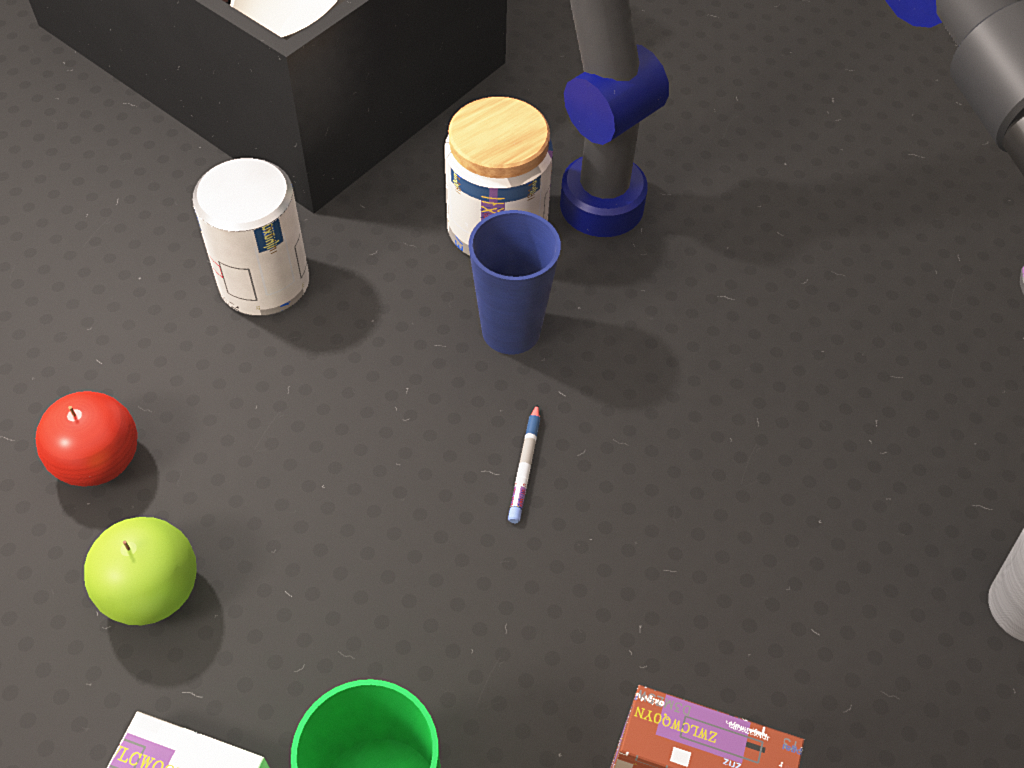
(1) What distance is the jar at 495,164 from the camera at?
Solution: 86.1 centimetres.
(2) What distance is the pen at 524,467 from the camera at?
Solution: 83.5 centimetres.
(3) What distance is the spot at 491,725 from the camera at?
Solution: 73.6 centimetres.
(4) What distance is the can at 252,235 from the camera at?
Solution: 83.5 centimetres.
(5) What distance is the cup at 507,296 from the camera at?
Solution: 82.9 centimetres.
